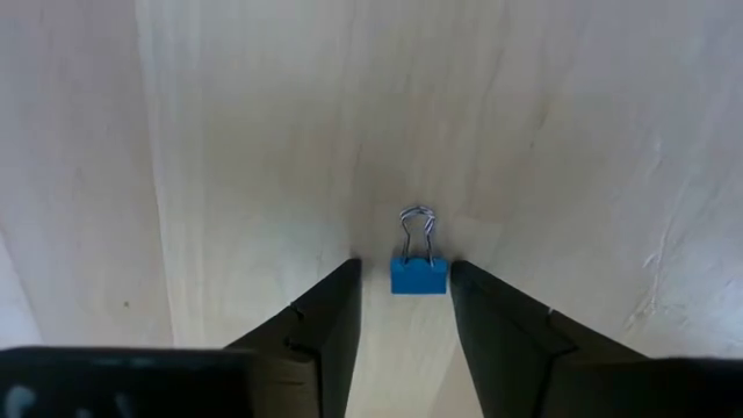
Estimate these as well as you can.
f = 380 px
Determine the vertical component, in the gripper camera image, of the small blue binder clip at (416, 272)'s offset from the gripper's pointing line. (Unit: cm)
For the arm to point straight at the small blue binder clip at (416, 272), its up/down shift in the gripper's own frame is 0.4 cm up.
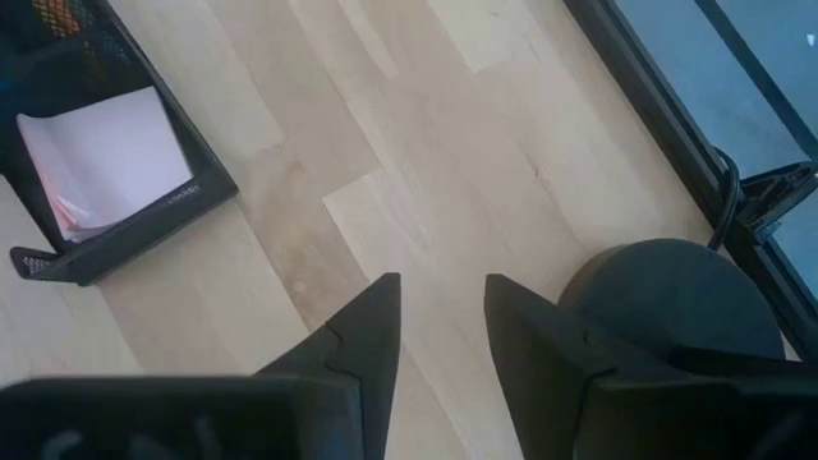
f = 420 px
Determine the vertical component, in the gripper camera image, of the black organizer at (74, 63)'s offset from the gripper's pointing line. (Unit: cm)
For the arm to point straight at the black organizer at (74, 63), its up/down shift in the gripper's own frame is 6.2 cm up.
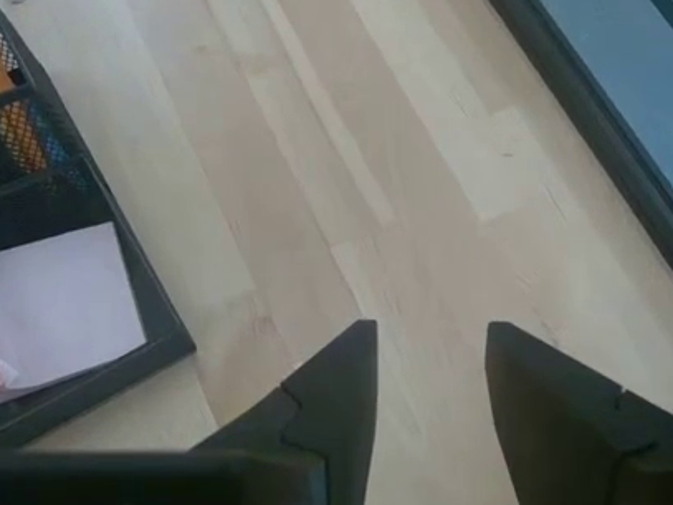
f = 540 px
Determine the vertical component, in the gripper camera image, of the organizer at (2, 151)'s offset from the gripper's pointing line. (Unit: cm)
For the arm to point straight at the organizer at (2, 151), its up/down shift in the gripper's own frame is 1.9 cm up.
